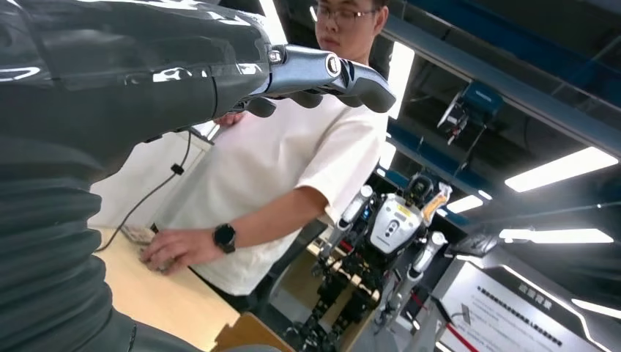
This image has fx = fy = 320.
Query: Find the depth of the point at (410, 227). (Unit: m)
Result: Estimated at 2.07 m.
